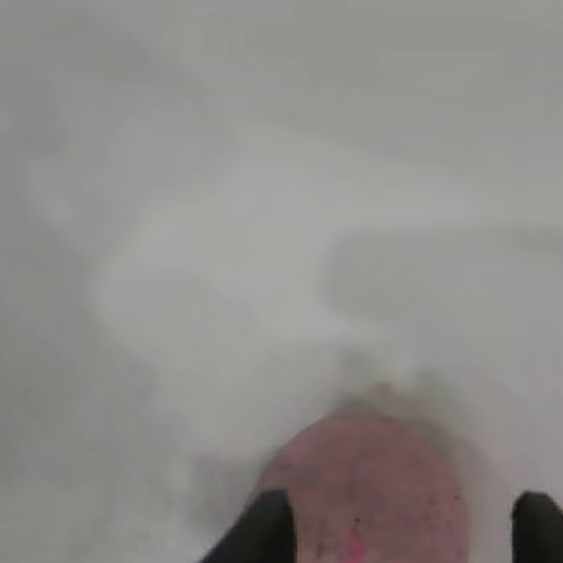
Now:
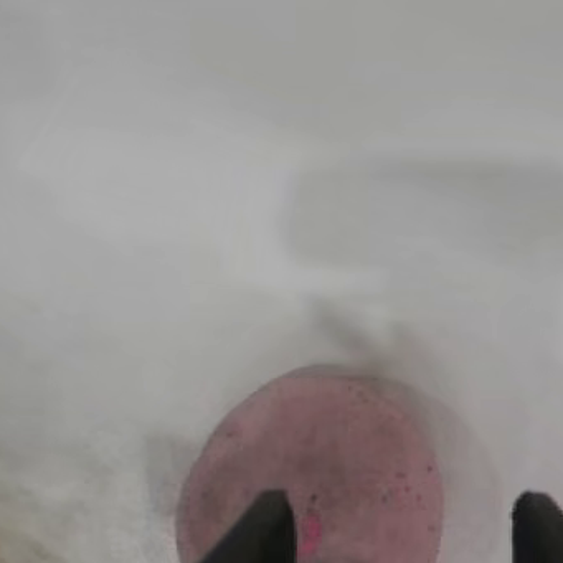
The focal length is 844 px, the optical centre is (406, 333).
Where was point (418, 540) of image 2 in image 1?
[448, 560]
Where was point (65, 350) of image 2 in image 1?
[132, 396]
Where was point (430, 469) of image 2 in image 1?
[457, 497]
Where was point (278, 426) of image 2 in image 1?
[324, 460]
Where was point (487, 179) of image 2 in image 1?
[503, 240]
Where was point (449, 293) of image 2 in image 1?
[471, 341]
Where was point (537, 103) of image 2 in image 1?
[545, 174]
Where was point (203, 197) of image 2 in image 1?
[254, 260]
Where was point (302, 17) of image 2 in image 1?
[340, 104]
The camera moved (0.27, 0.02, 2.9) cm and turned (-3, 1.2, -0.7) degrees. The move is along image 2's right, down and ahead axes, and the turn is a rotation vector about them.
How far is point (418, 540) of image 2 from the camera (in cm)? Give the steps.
Same point in image 1: (448, 560)
Lens distortion: small
With the camera's turn undone = (448, 560) rotated by (3, -1.2, 0.7) degrees = (427, 513)
Disparity in y = 513 − 540 = -27 px
Pixels from centre = 513 − 333 = 180 px
Depth = (focal length × move down − pixels from centre × move ahead) / disparity = (844 × 0.02 − 180 × 2.9) / (-27) = (16.88 − 522) / (-27) = -505.12 / (-27) = 18.7 cm
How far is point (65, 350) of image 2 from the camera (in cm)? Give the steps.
Same point in image 1: (132, 396)
Lens distortion: small
With the camera's turn undone = (132, 396) rotated by (3, -1.2, 0.7) degrees = (113, 349)
Disparity in x = 113 − 65 = 48 px
Pixels from centre = 113 − 406 = -293 px
Depth = (focal length × move right − pixels from centre × move ahead) / disparity = (844 × 0.27 − (-293) × 2.9) / 48 = (227.88 − (-849.7)) / 48 = 1077.58 / 48 = 22.4 cm
